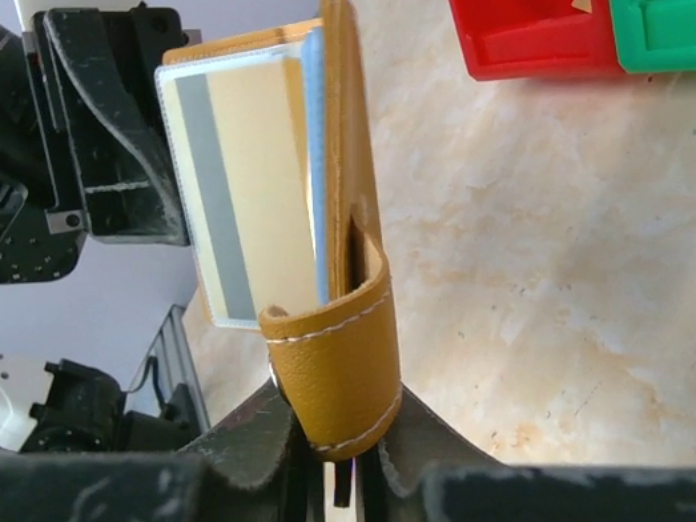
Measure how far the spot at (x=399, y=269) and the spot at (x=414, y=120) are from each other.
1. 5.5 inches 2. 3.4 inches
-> 1
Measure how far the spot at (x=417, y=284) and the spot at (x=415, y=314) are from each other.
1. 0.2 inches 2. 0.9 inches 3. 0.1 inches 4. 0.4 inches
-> 2
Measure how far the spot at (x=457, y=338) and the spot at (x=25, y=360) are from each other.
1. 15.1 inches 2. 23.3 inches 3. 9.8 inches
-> 1
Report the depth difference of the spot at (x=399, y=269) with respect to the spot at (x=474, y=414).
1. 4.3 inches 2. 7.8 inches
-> 1
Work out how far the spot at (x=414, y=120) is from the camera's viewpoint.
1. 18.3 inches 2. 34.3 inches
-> 1
